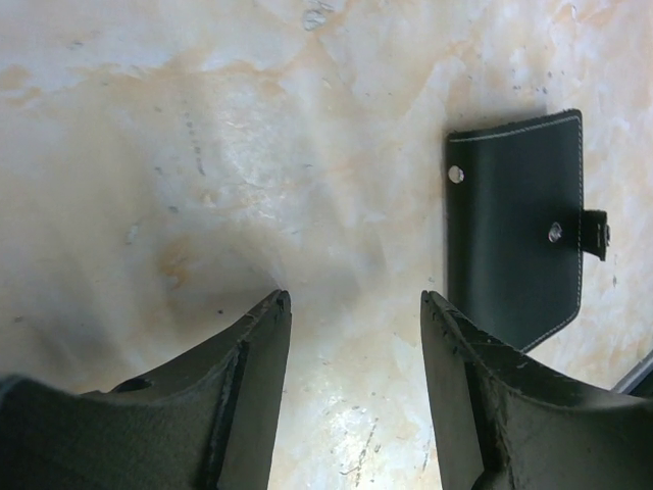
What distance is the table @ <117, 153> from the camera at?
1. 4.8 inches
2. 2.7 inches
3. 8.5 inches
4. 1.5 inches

1.

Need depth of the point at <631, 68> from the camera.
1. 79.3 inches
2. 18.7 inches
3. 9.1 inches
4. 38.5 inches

3.

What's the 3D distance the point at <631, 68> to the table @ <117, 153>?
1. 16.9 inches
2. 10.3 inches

2.

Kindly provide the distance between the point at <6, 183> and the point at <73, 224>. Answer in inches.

0.7 inches

